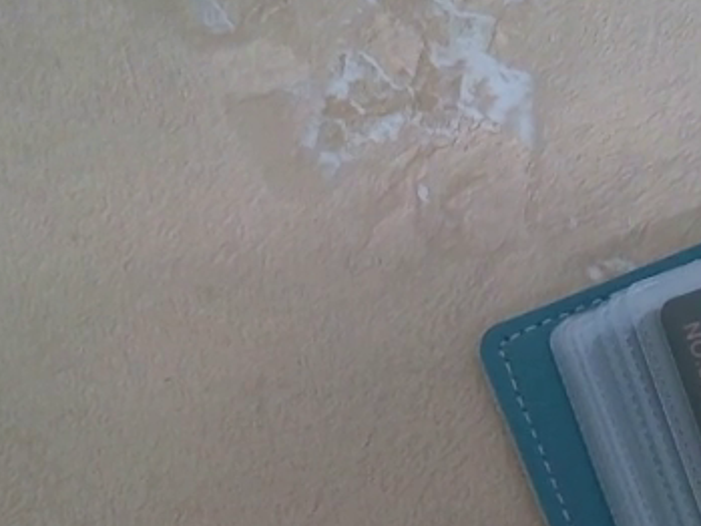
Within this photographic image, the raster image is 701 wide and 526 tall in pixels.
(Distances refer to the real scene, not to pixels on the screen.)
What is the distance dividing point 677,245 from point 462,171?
0.040 meters

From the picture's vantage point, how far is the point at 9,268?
0.477ft

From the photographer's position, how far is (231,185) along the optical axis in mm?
144

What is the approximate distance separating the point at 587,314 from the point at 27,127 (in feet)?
0.344

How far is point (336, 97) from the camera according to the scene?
0.145m

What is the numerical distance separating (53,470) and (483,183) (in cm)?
9.1

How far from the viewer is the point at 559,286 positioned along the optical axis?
0.136 m

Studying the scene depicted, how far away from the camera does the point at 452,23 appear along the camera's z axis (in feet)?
0.476

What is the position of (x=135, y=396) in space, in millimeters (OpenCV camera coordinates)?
(-38, 24, 140)

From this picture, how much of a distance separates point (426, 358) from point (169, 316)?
46mm

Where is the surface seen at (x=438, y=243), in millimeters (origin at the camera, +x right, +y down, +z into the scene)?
(16, -3, 139)

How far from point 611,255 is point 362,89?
5.4cm

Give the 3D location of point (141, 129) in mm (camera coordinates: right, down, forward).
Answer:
(-37, -24, 147)

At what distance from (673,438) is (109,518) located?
98 mm

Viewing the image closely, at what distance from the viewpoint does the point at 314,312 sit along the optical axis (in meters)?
0.139

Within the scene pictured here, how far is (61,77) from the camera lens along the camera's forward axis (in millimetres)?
150

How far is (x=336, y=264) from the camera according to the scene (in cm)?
14.0

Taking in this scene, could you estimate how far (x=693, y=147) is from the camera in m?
0.138
